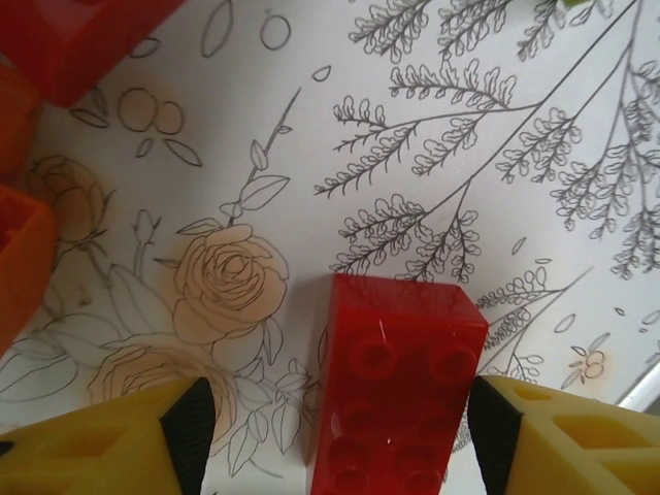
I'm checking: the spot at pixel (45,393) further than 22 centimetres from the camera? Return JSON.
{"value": false}
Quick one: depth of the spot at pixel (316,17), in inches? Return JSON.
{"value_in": 3.1}
